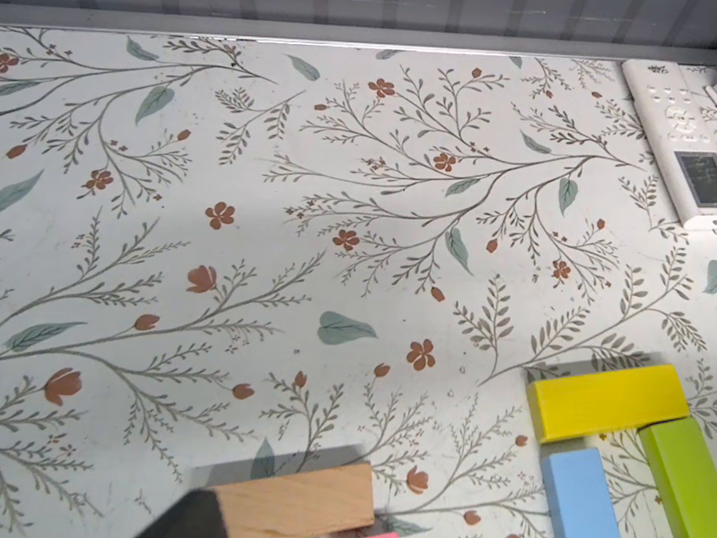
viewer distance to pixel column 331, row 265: 32.5 cm
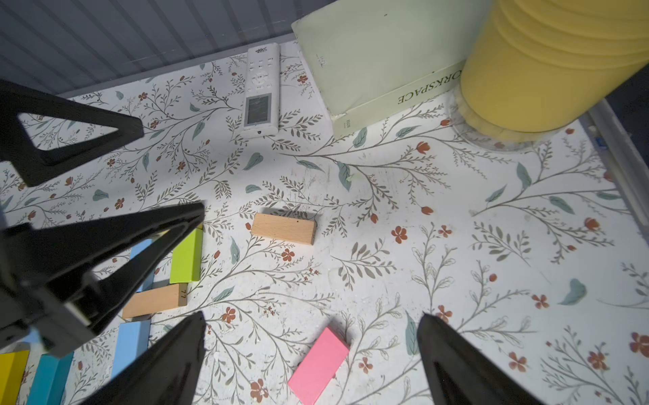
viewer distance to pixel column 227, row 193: 31.3 cm
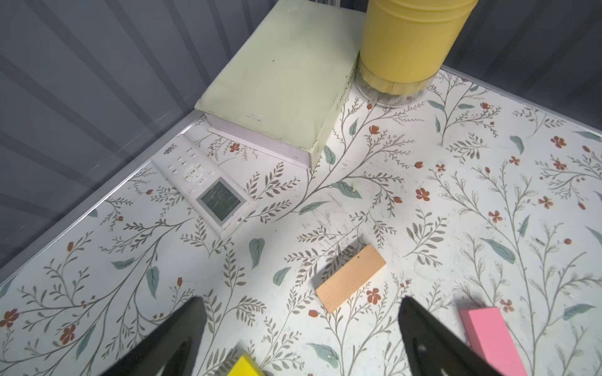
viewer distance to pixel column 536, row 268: 22.0 cm
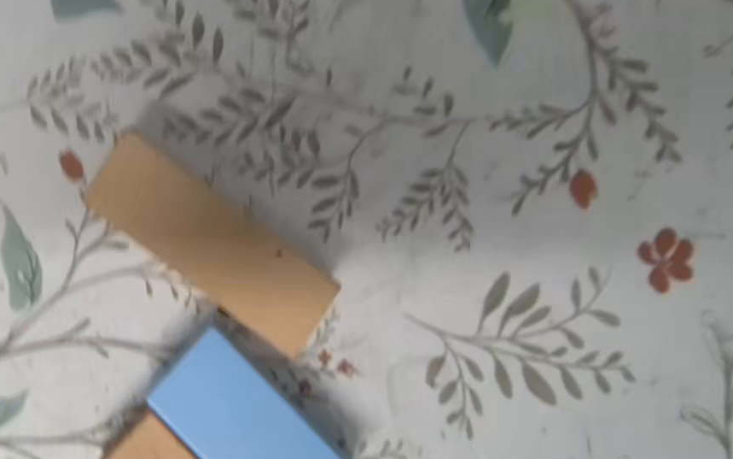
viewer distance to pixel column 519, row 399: 20.1 cm
